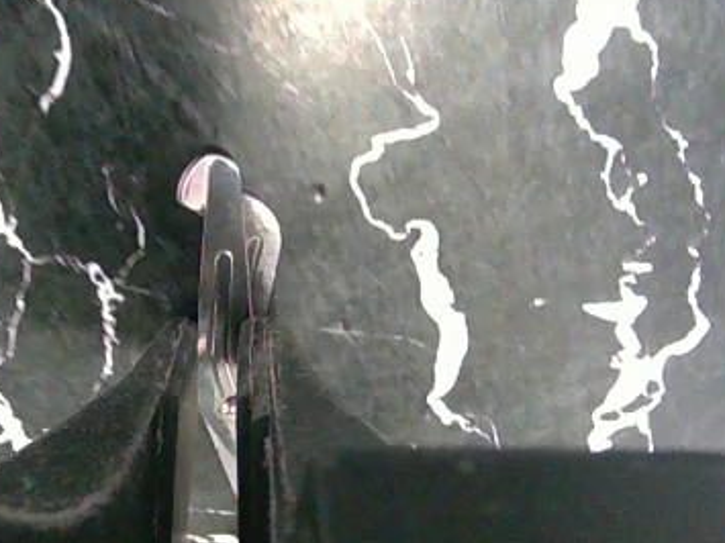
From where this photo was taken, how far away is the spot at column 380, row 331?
162 millimetres

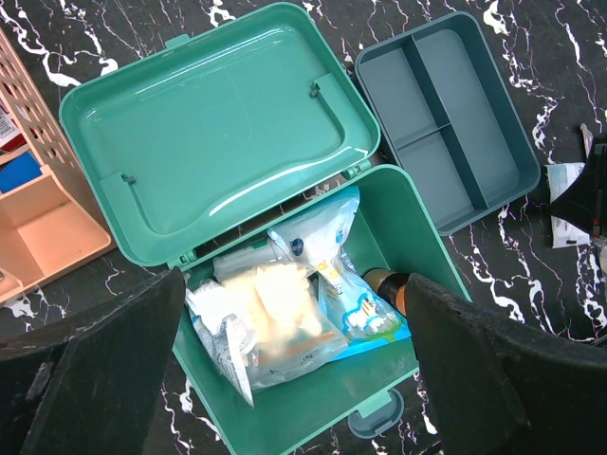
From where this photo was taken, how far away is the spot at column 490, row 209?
408 millimetres

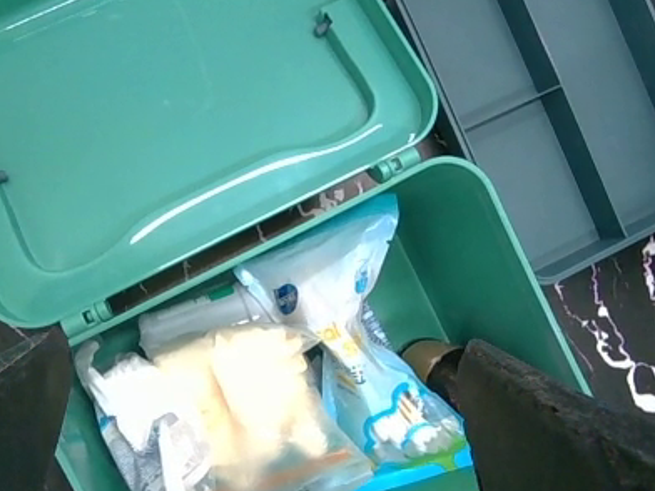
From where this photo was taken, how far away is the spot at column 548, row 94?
435 millimetres

